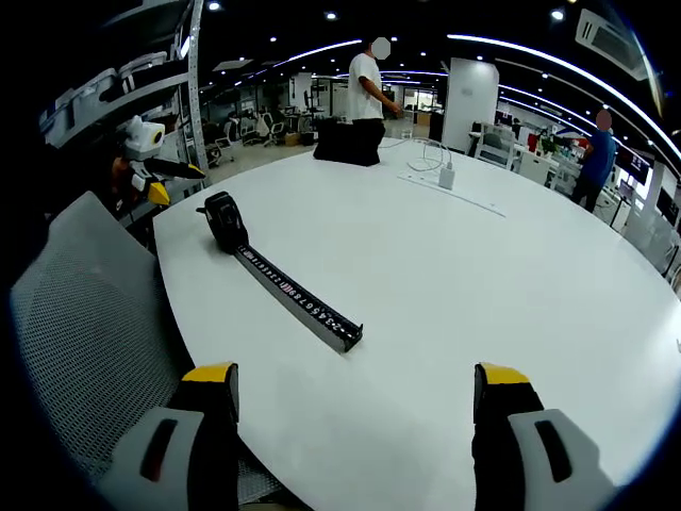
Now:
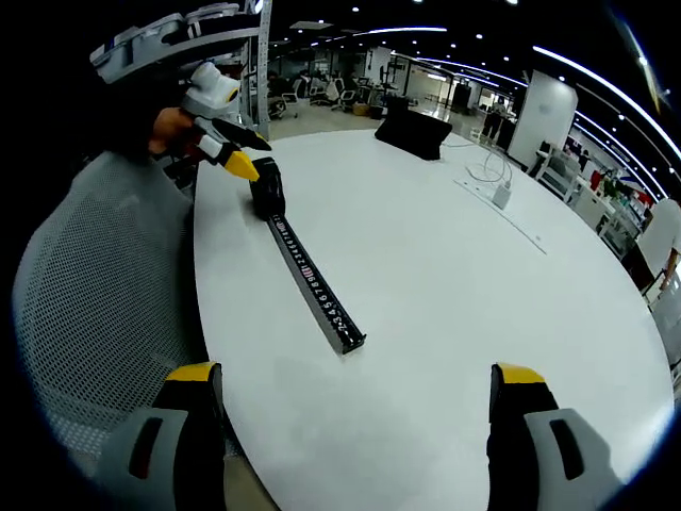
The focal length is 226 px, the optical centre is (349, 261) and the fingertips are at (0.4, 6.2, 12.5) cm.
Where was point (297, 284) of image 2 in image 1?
[279, 301]
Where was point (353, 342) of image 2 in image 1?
[353, 336]
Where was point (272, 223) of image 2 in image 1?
[240, 253]
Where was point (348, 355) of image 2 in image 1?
[351, 351]
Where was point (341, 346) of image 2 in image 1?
[342, 344]
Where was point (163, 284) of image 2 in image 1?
[148, 338]
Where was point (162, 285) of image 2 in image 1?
[147, 339]
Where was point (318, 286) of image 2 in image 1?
[301, 297]
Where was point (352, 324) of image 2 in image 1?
[346, 320]
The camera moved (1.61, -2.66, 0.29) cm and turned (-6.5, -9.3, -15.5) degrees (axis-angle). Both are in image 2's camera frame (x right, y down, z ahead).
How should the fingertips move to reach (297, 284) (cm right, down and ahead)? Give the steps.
Match in image 1: (279, 301)
Lens distortion: small
With the camera's turn undone = (279, 301) rotated by (6.5, 9.3, 15.5) degrees = (313, 260)
Parallax in y = 260 − 284 = -24 px
Pixels from centre = 260 − 261 = -1 px
Depth = (focal length × move down − pixels from centre × move ahead) / parallax = (226 × (-2.66) − (-1) × 0.29) / (-24) = (-601.16 − (-0.29)) / (-24) = -600.87 / (-24) = 25.0 cm
Right of the camera = (x − centre x) × depth / focal length = (297 − 349) × 25.0 / 226 = -5.8 cm
Down from the camera = (y − centre y) × depth / focal length = (284 − 261) × 25.0 / 226 = 2.5 cm
From the fingertips = (right, down, depth) − fingertips = (-5.8, 2.5, 25.0) − (0.4, 6.2, 12.5) = (-6.2, -3.7, 12.5) cm
Between the fingers? no
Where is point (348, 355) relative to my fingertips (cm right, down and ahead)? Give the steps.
Match in image 1: (351, 351)
Lens distortion: small
With the camera's turn undone = (351, 351) rotated by (6.5, 9.3, 15.5) degrees = (367, 325)
Parallax in y = 325 − 355 = -30 px
Pixels from centre = 325 − 261 = 64 px
Depth = (focal length × move down − pixels from centre × move ahead) / parallax = (226 × (-2.66) − 64 × 0.29) / (-30) = (-601.16 − 18.56) / (-30) = -619.72 / (-30) = 20.7 cm
Right of the camera ≈ -0.1 cm
Down from the camera ≈ 9.1 cm
From the fingertips = (right, down, depth) − fingertips = (-0.1, 9.1, 20.7) − (0.4, 6.2, 12.5) = (-0.5, 2.9, 8.2) cm
Between the fingers? no
